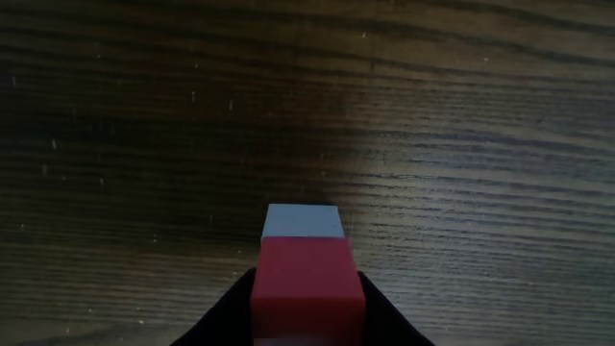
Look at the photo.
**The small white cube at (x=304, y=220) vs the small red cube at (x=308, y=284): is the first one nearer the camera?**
Nope

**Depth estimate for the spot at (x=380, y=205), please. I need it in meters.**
About 0.119 m

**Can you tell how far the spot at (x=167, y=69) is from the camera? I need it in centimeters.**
About 10.4 cm

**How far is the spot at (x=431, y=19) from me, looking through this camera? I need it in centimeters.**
About 10.0 cm

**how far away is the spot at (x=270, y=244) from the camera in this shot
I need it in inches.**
About 3.5 in

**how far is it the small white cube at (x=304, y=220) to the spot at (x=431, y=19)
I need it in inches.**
About 3.0 in

